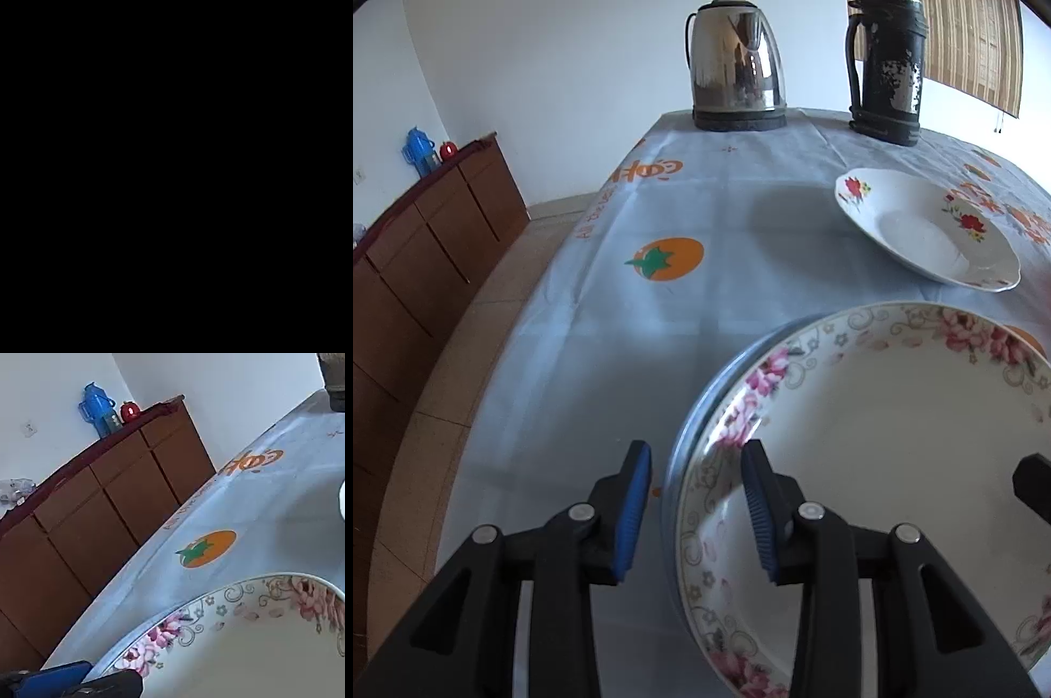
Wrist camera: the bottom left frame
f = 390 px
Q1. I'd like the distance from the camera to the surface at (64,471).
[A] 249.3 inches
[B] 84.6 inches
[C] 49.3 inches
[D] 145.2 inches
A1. [B]

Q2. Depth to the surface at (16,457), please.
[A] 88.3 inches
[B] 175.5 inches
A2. [A]

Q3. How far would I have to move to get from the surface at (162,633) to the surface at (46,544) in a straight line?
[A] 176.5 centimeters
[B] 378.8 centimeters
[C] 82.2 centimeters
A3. [A]

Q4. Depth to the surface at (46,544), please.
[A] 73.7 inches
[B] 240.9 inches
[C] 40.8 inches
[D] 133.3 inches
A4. [A]

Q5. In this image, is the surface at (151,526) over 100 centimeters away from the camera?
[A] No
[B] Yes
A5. [B]

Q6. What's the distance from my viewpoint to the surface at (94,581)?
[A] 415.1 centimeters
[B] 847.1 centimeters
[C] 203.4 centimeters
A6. [C]

